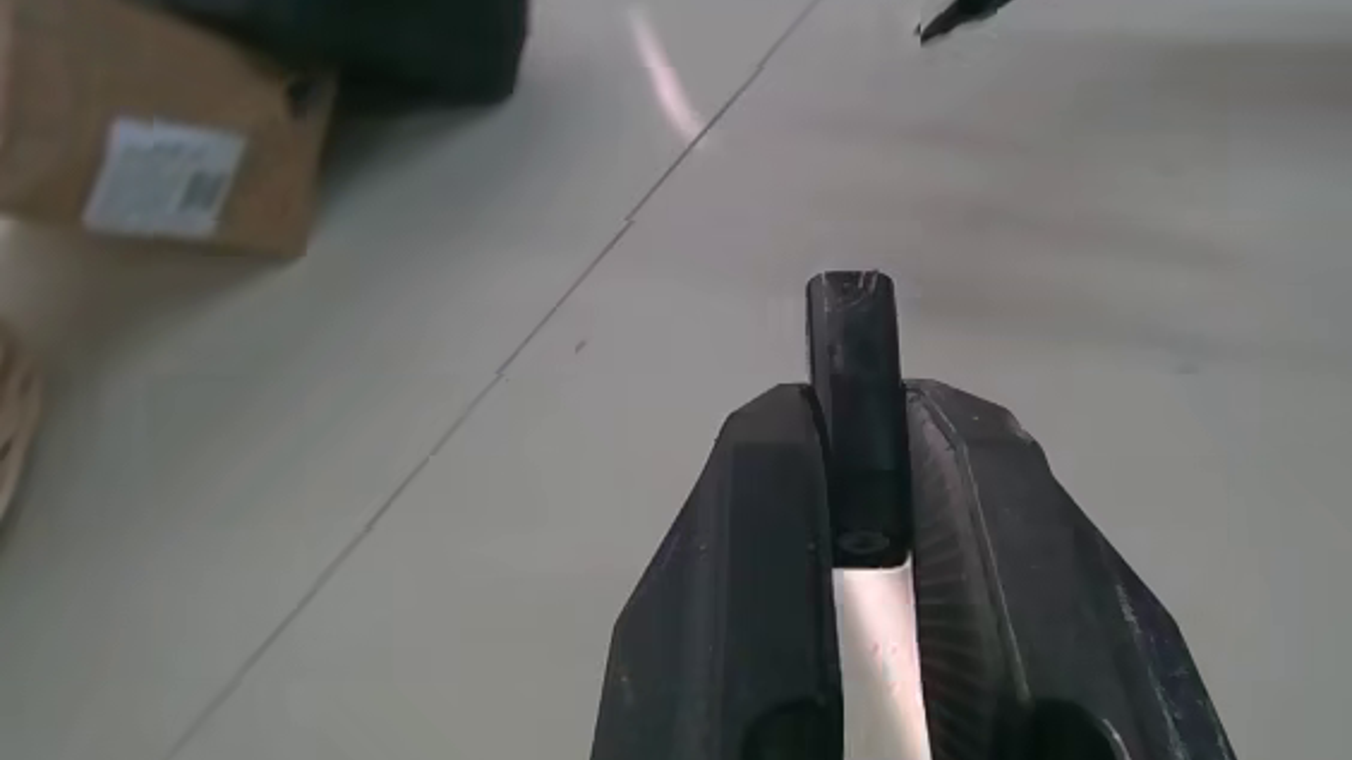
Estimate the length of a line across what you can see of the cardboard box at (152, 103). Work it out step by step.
Real size: about 8.0 cm
Edges: (127, 235), (169, 16)
Size in pixels = sqrt((169 - 127)^2 + (235 - 16)^2) = 223 px
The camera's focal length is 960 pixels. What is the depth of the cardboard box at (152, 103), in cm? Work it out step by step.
Depth = focal length * real size / size in pixels = 960 * 8.0 / 223 = 34.4 cm
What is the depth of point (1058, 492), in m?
0.07
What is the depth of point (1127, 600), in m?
0.07
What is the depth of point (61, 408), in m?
0.35
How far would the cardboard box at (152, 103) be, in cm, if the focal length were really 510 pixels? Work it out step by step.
Depth = focal length * real size / size in pixels = 510 * 8.0 / 223 = 18.3 cm
